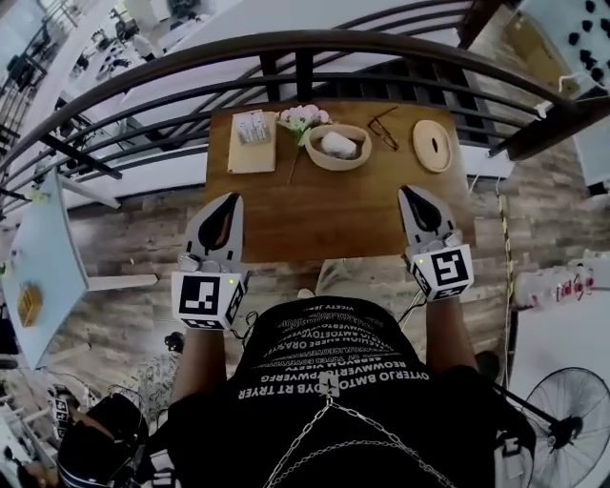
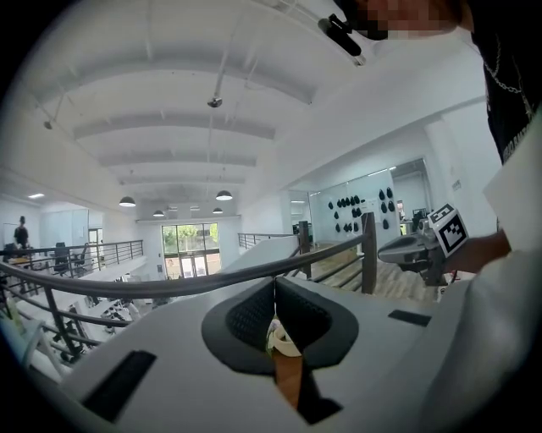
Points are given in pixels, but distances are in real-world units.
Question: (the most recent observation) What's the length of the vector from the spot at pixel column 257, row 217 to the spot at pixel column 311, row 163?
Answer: Close to 3.14 m.

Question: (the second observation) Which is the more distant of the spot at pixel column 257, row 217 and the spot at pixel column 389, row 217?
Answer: The spot at pixel column 257, row 217 is deeper.

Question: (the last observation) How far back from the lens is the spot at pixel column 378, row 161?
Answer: Looks like 2.12 m.

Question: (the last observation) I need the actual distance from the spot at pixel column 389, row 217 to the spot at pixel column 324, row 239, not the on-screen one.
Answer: About 2.22 m.

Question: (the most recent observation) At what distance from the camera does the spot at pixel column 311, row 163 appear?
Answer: The camera is 2.34 m from the spot at pixel column 311, row 163.

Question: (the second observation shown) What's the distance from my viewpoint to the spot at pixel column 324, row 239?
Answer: 4.30 m, roughly.

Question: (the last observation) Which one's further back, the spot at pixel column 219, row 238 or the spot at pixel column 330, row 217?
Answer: The spot at pixel column 219, row 238 is further away.

